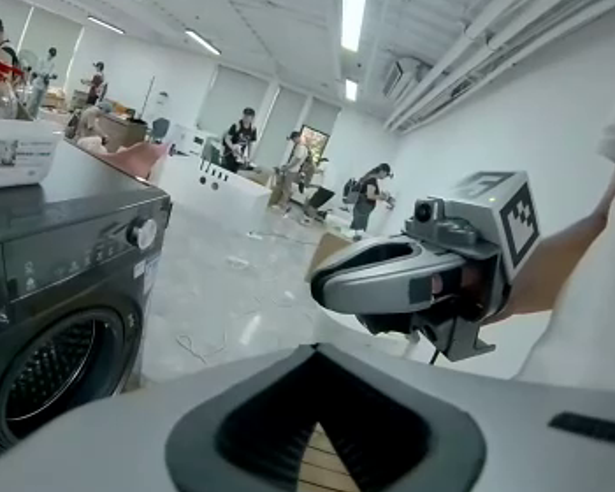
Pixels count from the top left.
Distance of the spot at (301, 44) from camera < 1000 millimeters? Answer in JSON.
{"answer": false}

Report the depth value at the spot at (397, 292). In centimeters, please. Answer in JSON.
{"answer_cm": 16.8}

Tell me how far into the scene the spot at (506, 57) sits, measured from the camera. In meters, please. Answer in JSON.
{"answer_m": 1.288}

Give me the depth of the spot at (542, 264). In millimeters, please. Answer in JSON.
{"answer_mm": 201}

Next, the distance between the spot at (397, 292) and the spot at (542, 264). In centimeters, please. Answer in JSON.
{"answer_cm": 16.3}

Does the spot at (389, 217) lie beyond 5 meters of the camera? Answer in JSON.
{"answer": false}

